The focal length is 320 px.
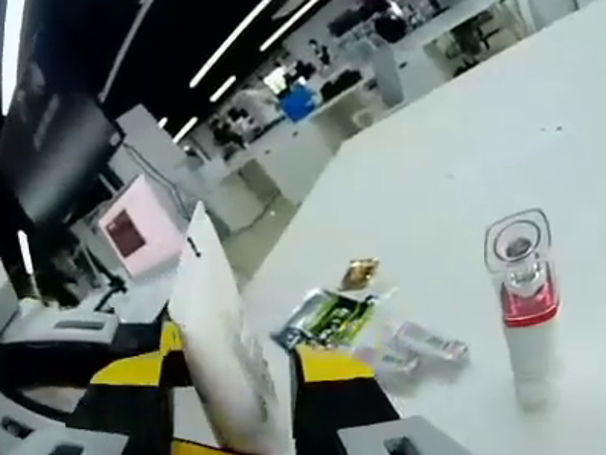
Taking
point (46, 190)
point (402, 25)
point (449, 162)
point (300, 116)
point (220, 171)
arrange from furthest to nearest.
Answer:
1. point (402, 25)
2. point (220, 171)
3. point (300, 116)
4. point (46, 190)
5. point (449, 162)

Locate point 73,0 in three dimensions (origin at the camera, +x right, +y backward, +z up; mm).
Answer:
(-1742, -1628, 1879)

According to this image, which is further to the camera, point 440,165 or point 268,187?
point 268,187

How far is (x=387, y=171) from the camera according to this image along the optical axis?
0.75 m

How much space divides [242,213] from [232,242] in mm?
383

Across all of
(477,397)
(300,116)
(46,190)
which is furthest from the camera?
(300,116)

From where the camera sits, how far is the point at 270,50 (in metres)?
5.53

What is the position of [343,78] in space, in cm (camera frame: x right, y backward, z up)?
(37.8, -244.5, 120.5)

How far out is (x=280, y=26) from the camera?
5315 millimetres

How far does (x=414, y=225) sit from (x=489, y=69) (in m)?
0.64

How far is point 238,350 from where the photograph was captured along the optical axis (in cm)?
10.6

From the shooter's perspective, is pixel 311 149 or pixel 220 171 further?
pixel 220 171

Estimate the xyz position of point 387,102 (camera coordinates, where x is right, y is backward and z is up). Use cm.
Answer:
(60.2, -202.0, 81.9)

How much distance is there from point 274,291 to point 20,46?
2.23m

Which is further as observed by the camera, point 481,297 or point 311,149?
point 311,149

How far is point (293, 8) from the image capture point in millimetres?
5098

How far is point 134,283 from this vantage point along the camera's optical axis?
2.892 feet

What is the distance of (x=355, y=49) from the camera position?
127.10 inches

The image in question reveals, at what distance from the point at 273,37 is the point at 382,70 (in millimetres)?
4411

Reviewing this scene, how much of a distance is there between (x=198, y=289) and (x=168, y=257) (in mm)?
738

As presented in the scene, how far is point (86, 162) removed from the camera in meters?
0.58

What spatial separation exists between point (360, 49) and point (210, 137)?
331.0cm

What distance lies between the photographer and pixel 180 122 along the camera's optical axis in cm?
543.0
